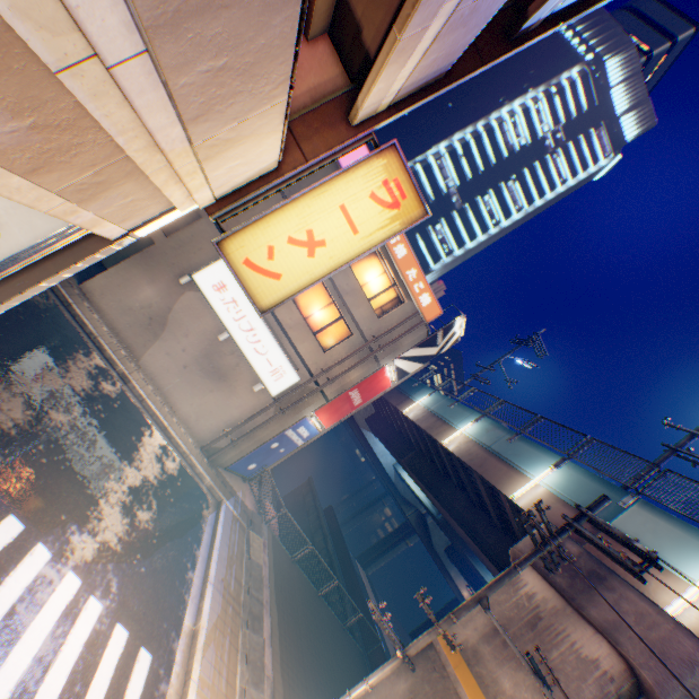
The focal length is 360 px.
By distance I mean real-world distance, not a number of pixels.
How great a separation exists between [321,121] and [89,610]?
31.6 ft

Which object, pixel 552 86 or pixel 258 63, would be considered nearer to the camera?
pixel 258 63

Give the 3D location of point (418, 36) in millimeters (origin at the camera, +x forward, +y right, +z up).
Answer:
(3985, 752, 3433)

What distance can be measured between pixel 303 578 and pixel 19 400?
14570 millimetres

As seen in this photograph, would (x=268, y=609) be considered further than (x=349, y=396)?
No

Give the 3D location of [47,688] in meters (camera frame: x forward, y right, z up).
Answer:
(5.39, -4.56, -5.12)

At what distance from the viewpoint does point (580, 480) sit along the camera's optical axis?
12195 mm

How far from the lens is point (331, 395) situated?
56.5 feet

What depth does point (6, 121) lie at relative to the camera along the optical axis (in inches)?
90.2

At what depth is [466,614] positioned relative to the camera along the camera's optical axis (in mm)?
9586

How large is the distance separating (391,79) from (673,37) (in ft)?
286

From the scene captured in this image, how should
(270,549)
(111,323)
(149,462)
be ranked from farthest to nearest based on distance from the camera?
1. (270,549)
2. (111,323)
3. (149,462)

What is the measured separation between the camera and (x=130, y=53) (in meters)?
2.06

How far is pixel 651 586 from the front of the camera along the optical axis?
8.79 m

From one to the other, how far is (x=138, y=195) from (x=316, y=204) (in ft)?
8.29

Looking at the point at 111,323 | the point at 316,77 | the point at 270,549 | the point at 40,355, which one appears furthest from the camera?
the point at 270,549

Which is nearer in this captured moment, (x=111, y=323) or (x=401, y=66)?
(x=401, y=66)

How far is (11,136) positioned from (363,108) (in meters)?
4.25

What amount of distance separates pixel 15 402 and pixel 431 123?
49.8 m

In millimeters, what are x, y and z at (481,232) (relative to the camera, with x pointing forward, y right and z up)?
(48187, 17467, 15552)

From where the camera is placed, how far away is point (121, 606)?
7428 mm

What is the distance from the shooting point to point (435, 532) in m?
36.3

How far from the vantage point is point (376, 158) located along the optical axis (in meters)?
5.91
